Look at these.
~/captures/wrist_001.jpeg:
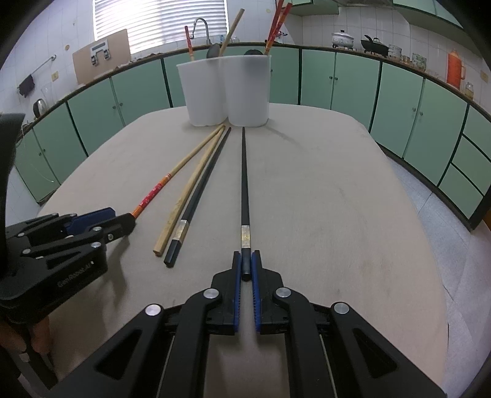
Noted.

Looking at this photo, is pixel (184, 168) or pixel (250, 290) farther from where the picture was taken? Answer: Pixel (184, 168)
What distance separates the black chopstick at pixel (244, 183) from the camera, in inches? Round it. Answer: Approx. 7 inches
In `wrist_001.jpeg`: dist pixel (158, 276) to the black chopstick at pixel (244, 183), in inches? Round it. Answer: Approx. 4 inches
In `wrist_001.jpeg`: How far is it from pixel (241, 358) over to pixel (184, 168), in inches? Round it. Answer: Approx. 8 inches
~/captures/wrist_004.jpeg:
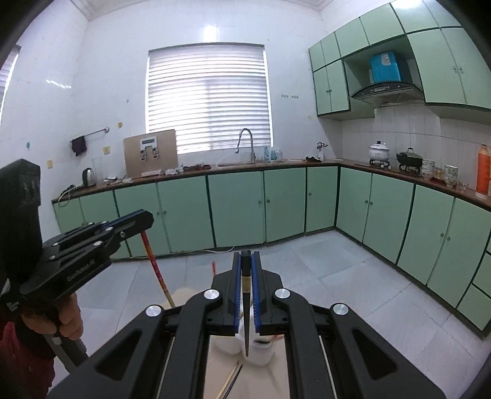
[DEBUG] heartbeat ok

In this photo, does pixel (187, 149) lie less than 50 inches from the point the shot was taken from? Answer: Nope
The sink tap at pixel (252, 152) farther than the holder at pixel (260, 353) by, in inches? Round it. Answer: Approx. 67 inches
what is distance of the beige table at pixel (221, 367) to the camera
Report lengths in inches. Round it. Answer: Approx. 12 inches
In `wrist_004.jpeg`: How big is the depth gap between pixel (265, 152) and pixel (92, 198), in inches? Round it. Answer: Approx. 32 inches
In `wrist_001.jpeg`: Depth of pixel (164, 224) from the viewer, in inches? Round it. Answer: Approx. 6 inches
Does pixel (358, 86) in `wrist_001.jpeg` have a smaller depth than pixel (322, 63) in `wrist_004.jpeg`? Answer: Yep
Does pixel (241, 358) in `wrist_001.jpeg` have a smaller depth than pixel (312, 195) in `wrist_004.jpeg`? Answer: Yep
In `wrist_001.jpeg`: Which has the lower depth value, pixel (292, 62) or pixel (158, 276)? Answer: Pixel (158, 276)
